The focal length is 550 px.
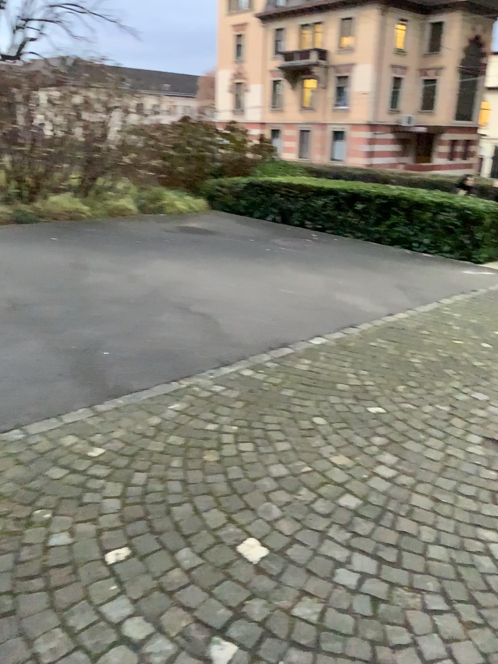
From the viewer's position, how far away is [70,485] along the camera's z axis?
2.44 meters

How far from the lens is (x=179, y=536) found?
2.16m

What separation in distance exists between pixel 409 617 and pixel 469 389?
6.75 feet

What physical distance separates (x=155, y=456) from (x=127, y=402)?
62 centimetres

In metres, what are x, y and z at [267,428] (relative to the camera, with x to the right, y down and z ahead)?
(0.10, 0.56, 3.01)

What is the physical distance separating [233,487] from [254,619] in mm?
715

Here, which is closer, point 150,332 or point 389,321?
point 150,332

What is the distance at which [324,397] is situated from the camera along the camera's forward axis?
3398 mm

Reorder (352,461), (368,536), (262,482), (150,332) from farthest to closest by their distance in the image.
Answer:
(150,332) → (352,461) → (262,482) → (368,536)

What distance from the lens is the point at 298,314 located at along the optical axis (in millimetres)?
4934

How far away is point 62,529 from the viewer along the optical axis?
217 cm

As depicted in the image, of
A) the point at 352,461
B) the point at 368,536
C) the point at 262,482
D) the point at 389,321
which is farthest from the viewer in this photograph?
the point at 389,321

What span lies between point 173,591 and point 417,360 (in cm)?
268

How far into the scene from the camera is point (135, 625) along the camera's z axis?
1769 mm

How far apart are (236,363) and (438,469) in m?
1.59

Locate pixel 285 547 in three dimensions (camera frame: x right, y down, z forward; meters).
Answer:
(0.15, 0.86, 2.14)

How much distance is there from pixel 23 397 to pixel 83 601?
65.8 inches

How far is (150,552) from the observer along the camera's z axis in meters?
2.07

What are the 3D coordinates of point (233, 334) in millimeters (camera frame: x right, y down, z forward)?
(-115, 78, 4367)

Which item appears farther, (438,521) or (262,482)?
(262,482)

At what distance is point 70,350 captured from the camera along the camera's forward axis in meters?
3.93

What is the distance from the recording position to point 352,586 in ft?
6.44
